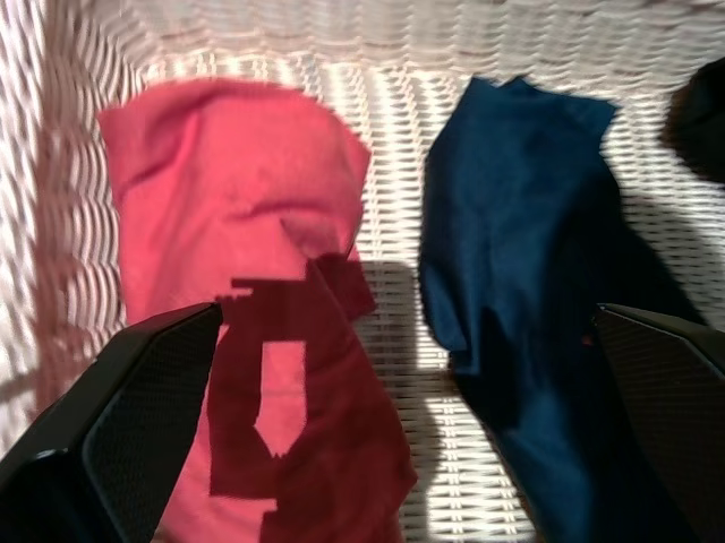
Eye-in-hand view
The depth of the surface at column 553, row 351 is 187 millimetres.
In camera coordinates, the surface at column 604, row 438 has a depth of 182 millimetres.
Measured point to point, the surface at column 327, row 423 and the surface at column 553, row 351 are 99 millimetres apart.
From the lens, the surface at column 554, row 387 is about 186 millimetres away.
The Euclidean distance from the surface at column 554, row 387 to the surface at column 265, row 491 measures 123 millimetres.
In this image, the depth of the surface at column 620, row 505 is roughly 178 millimetres.
